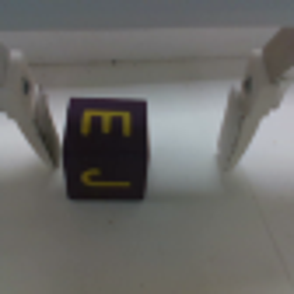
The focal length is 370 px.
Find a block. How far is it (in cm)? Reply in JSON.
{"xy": [106, 145], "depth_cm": 14.6}
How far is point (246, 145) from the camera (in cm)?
17.3
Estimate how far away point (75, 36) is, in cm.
21.7
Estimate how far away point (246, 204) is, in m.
0.17
